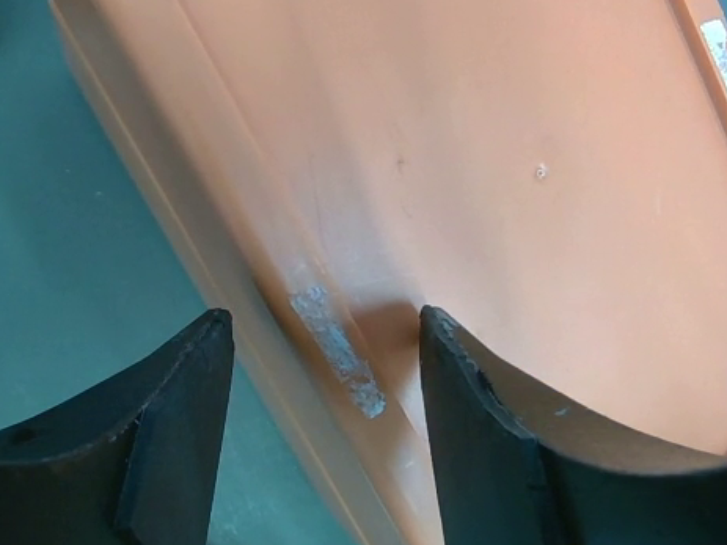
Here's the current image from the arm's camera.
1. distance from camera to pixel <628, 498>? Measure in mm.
around 48 millimeters
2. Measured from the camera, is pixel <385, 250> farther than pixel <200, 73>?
yes
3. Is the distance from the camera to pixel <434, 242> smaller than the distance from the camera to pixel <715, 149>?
yes
